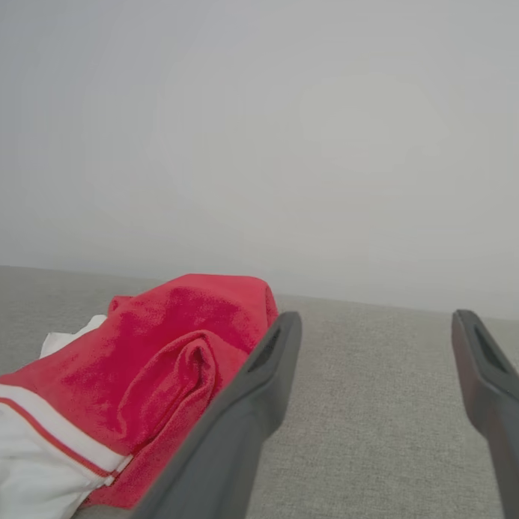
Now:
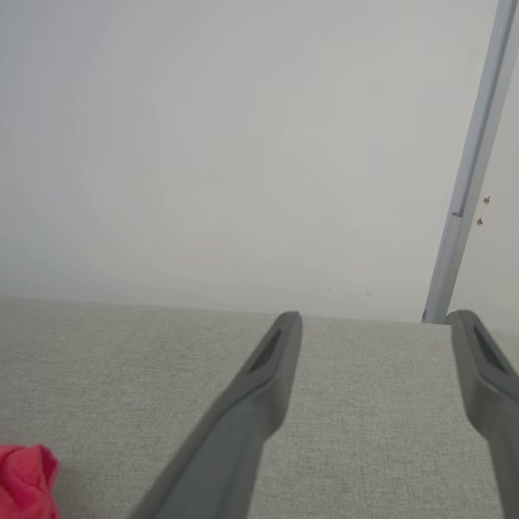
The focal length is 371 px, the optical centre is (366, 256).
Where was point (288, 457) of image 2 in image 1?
[465, 435]
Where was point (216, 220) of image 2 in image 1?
[356, 221]
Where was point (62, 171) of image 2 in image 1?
[233, 178]
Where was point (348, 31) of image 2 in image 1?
[491, 36]
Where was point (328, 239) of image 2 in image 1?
[458, 239]
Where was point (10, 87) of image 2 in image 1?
[198, 109]
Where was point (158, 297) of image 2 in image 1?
[301, 290]
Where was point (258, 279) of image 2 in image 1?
[389, 277]
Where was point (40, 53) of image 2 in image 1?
[223, 79]
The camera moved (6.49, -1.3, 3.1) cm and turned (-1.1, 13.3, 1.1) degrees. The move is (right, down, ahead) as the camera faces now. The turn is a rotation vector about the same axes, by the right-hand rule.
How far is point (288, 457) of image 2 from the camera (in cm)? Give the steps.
In image 1: (465, 435)
Lens distortion: small
Without the rotation = (465, 435) rotated by (1.1, -13.3, -1.1) degrees = (379, 419)
Disparity in x = 379 - 288 = 91 px
Pixels from centre = 379 - 366 = 13 px
Depth = (focal length · move right - pixels from centre · move ahead) / disparity = (371 · 6.49 - 13 · 3.1) / 91 = (2407.79 - 40.3) / 91 = 2367.49 / 91 = 26.0 cm
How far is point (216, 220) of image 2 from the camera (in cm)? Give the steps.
In image 1: (356, 221)
Lens distortion: small
Without the rotation = (356, 221) rotated by (1.1, -13.3, -1.1) degrees = (267, 213)
Disparity in x = 267 - 216 = 51 px
Pixels from centre = 267 - 366 = -99 px
Depth = (focal length · move right - pixels from centre · move ahead) / disparity = (371 · 6.49 - (-99) · 3.1) / 51 = (2407.79 - (-306.9)) / 51 = 2714.69 / 51 = 53.2 cm
